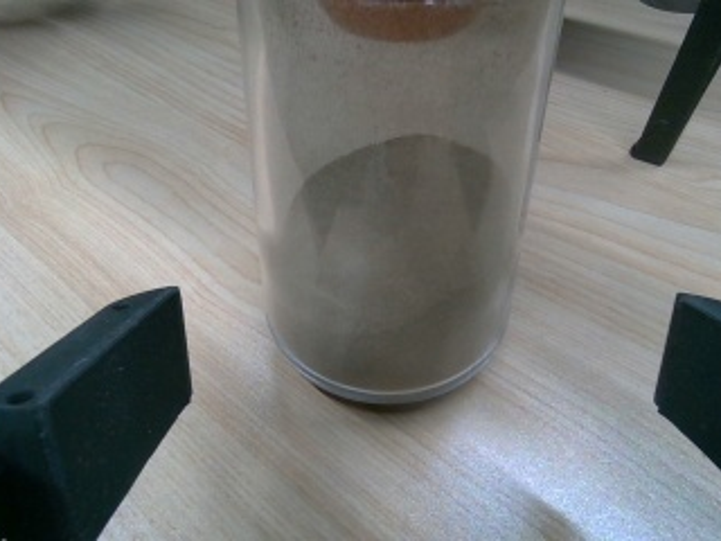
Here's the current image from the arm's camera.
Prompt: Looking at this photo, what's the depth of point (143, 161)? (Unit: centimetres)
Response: 18.0 centimetres.

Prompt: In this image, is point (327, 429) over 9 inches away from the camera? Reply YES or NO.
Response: NO.

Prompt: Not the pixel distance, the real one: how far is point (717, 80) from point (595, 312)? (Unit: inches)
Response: 6.6 inches.

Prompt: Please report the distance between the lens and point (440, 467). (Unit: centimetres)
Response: 10.3 centimetres.

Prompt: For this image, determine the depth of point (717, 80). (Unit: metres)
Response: 0.220 metres.

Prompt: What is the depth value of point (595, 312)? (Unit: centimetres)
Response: 13.0 centimetres.

